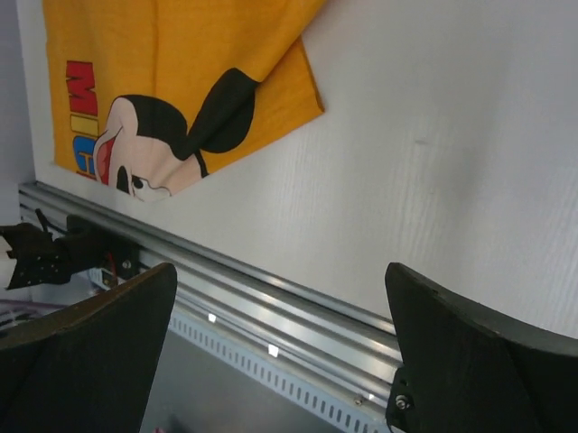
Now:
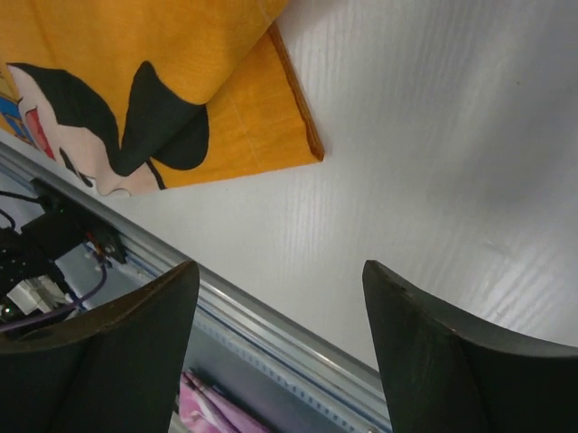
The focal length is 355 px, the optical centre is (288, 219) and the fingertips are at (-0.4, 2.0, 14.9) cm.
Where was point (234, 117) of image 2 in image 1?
[271, 99]
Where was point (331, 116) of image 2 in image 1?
[330, 84]
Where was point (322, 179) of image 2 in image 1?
[322, 129]
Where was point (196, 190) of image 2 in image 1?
[228, 172]
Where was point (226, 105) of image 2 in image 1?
[268, 93]
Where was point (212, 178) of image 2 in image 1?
[249, 151]
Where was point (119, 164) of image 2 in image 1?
[181, 149]
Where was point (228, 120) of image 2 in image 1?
[267, 102]
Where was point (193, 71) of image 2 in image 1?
[262, 54]
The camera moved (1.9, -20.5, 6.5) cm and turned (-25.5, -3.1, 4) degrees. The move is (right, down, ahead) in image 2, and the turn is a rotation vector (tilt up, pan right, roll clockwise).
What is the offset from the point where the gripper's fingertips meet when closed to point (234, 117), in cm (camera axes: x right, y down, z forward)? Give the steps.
Match in image 1: (271, 99)
Lens distortion: small
Without the rotation = (271, 99) rotated by (25.5, 3.1, -4) degrees = (270, -124)
Parallax in y = -124 - 117 = -241 px
Pixels from centre = -124 - 219 = -343 px
Depth = (focal length * move down - pixels from centre * move ahead) / parallax = (355 * (-20.5) - (-343) * 6.5) / (-241) = (-7277.5 - (-2229.5)) / (-241) = -5048 / (-241) = 20.9 cm
Right of the camera = (x - centre x) * depth / focal length = (234 - 288) * 20.9 / 355 = -3.2 cm
Down from the camera = (y - centre y) * depth / focal length = (117 - 219) * 20.9 / 355 = -6.0 cm
From the fingertips = (right, down, depth) - fingertips = (-3.2, -6.0, 20.9) - (-0.4, 2.0, 14.9) = (-2.8, -8.0, 6.0) cm
If I closed now, would that point be between the fingertips? no
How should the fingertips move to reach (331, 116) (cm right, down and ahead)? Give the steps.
Match in image 1: (330, 84)
Lens distortion: small
Without the rotation = (330, 84) rotated by (25.5, 3.1, -4) degrees = (349, -160)
Parallax in y = -160 - 116 = -276 px
Pixels from centre = -160 - 219 = -379 px
Depth = (focal length * move down - pixels from centre * move ahead) / parallax = (355 * (-20.5) - (-379) * 6.5) / (-276) = (-7277.5 - (-2463.5)) / (-276) = -4814 / (-276) = 17.4 cm
Right of the camera = (x - centre x) * depth / focal length = (331 - 288) * 17.4 / 355 = 2.1 cm
Down from the camera = (y - centre y) * depth / focal length = (116 - 219) * 17.4 / 355 = -5.0 cm
From the fingertips = (right, down, depth) - fingertips = (2.1, -5.0, 17.4) - (-0.4, 2.0, 14.9) = (2.5, -7.0, 2.5) cm
If I closed now, would that point be between the fingertips? no
